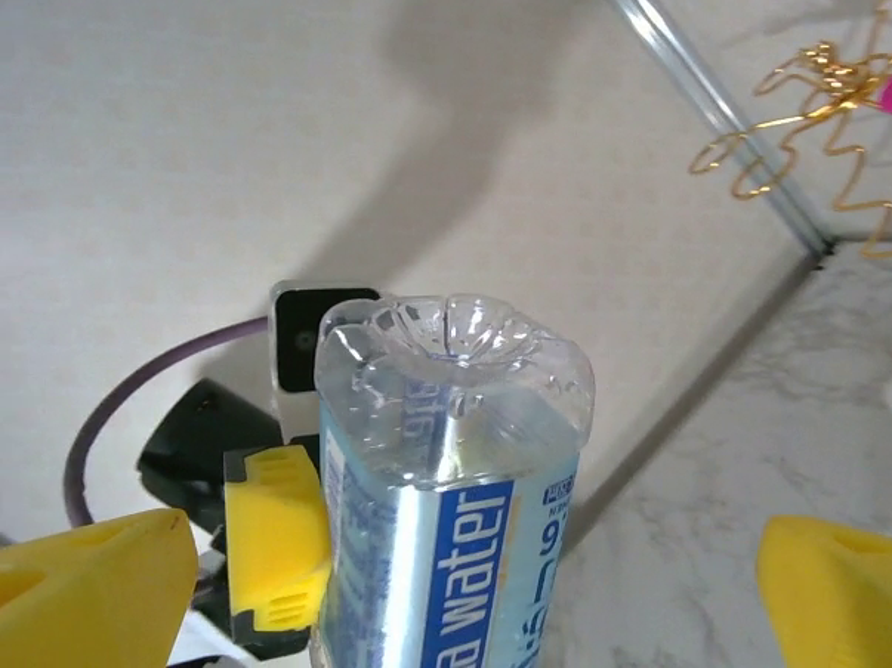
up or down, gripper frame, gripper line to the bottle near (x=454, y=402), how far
0.006 metres up.
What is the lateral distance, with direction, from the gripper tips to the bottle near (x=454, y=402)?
0.005 metres to the left.
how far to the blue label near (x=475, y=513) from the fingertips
0.021 metres.
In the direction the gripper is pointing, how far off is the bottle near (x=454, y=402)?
0.031 metres.
